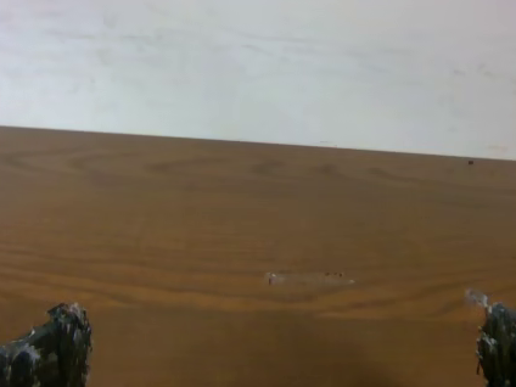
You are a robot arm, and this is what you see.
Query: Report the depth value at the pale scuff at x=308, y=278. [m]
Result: 0.362
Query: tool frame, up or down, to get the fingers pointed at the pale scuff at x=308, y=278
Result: down
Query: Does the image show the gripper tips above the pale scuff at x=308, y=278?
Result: no
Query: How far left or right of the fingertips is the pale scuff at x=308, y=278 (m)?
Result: right by 0.029
